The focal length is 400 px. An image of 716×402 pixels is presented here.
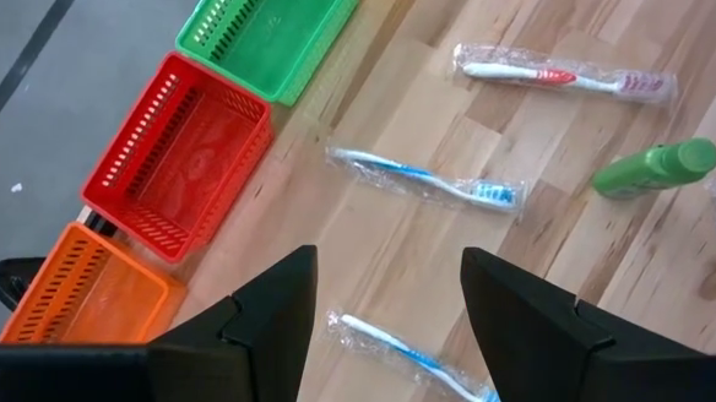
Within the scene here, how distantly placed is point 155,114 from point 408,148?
0.763ft

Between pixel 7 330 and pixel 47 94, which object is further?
pixel 47 94

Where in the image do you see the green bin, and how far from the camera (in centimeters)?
[272,27], 39.2 centimeters

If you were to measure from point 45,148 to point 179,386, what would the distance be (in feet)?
5.70

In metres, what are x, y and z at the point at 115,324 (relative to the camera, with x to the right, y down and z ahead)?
(-0.229, 0.116, 0.369)

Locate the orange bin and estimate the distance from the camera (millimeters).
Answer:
(88, 297), 375 millimeters

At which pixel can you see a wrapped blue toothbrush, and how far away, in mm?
[416, 362], 330 mm

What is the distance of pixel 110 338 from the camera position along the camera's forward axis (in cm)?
36.8

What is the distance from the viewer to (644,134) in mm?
334

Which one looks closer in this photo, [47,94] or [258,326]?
[258,326]

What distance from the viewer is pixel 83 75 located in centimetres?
140.4

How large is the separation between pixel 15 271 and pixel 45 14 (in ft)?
5.21

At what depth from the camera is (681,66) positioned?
1.107 feet

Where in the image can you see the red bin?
(180,159)

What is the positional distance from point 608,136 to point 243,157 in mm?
309

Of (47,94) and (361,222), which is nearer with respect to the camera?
(361,222)

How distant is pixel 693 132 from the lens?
1.078 feet

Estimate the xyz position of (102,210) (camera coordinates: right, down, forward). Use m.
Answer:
(-0.213, 0.008, 0.326)

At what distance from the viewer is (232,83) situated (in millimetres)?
331

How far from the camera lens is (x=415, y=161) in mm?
356

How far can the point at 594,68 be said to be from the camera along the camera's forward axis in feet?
1.14
